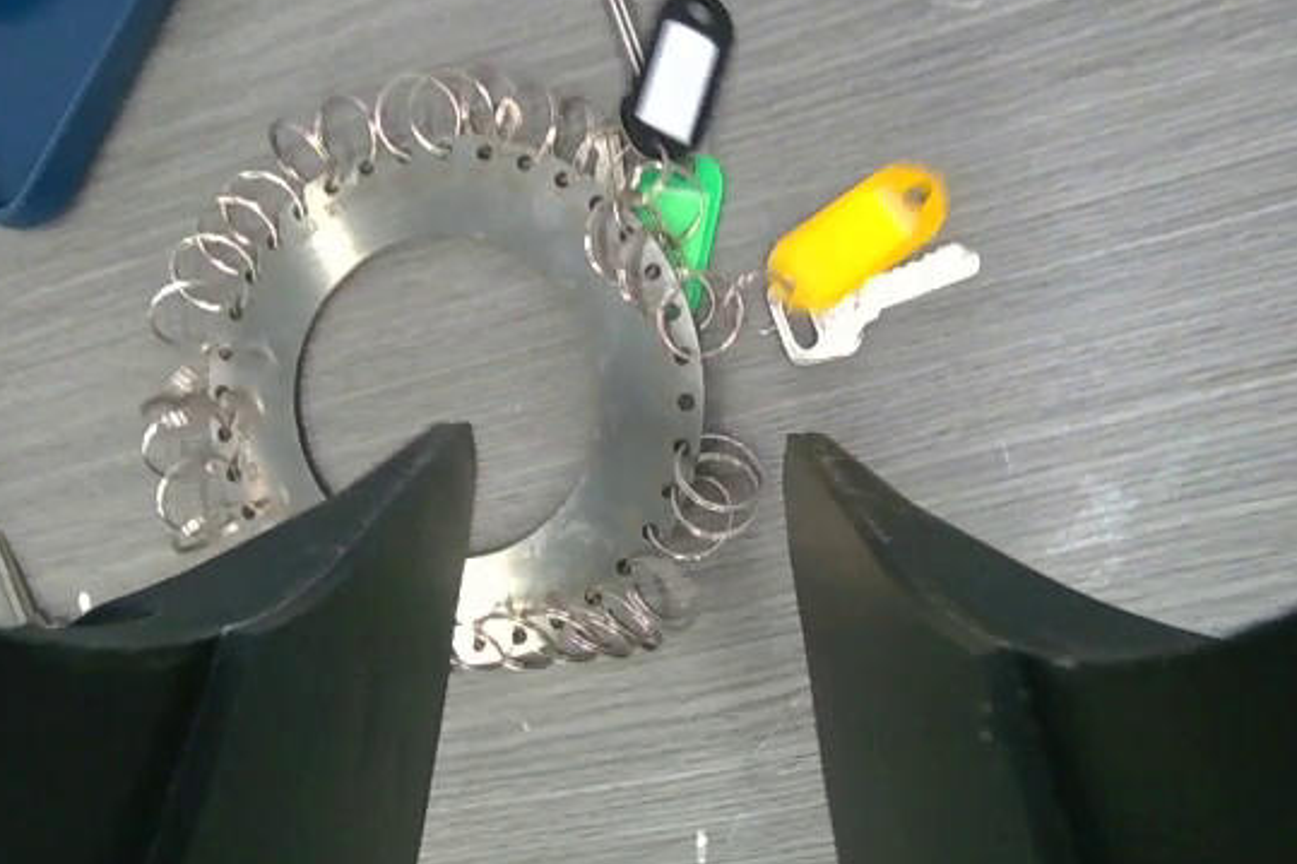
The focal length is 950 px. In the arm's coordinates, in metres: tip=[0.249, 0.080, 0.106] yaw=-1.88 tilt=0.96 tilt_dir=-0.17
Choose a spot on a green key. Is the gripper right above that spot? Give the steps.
Green key: at (687, 210)
Spot straight below the gripper: (703, 442)
Error right in the picture: about -0.004 m
Error up in the picture: about 0.059 m
Picture right, in the arm's axes = (cos(yaw), sin(yaw)) = (cos(-1.88), sin(-1.88)) = (-0.304, -0.953)
Picture up, in the arm's axes = (-sin(yaw), cos(yaw)) = (0.953, -0.304)
Move = error right * picture right + error up * picture up = -0.004 * (-0.304, -0.953) + 0.059 * (0.953, -0.304) = (0.057, -0.014) m
Target = tip + move = (0.249, 0.080) + (0.057, -0.014) = (0.306, 0.066) m
Distance to move = sqrt(0.057^2 + (-0.014)^2) = 0.059 m
Lined up (within 0.02 m)? 0.059 >= 0.02, so no
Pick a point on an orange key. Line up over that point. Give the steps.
Orange key: at (857, 251)
Spot straight below the gripper: (703, 442)
Error right in the picture: about 0.039 m
Error up in the picture: about 0.047 m
Picture right, in the arm's axes = (cos(yaw), sin(yaw)) = (cos(-1.88), sin(-1.88)) = (-0.304, -0.953)
Picture up, in the arm's axes = (-sin(yaw), cos(yaw)) = (0.953, -0.304)
Move = error right * picture right + error up * picture up = 0.039 * (-0.304, -0.953) + 0.047 * (0.953, -0.304) = (0.033, -0.051) m
Target = tip + move = (0.249, 0.080) + (0.033, -0.051) = (0.282, 0.029) m
Distance to move = sqrt(0.033^2 + (-0.051)^2) = 0.061 m
Lined up already (within 0.02 m)? 0.061 >= 0.02, so no
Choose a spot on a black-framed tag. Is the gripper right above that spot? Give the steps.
Black-framed tag: at (677, 70)
Spot straight below the gripper: (703, 442)
Error right in the picture: about -0.005 m
Error up in the picture: about 0.093 m
Picture right, in the arm's axes = (cos(yaw), sin(yaw)) = (cos(-1.88), sin(-1.88)) = (-0.304, -0.953)
Picture up, in the arm's axes = (-sin(yaw), cos(yaw)) = (0.953, -0.304)
Move = error right * picture right + error up * picture up = -0.005 * (-0.304, -0.953) + 0.093 * (0.953, -0.304) = (0.090, -0.024) m
Target = tip + move = (0.249, 0.080) + (0.090, -0.024) = (0.339, 0.056) m
Distance to move = sqrt(0.090^2 + (-0.024)^2) = 0.093 m
Lined up (within 0.02 m)? 0.093 >= 0.02, so no
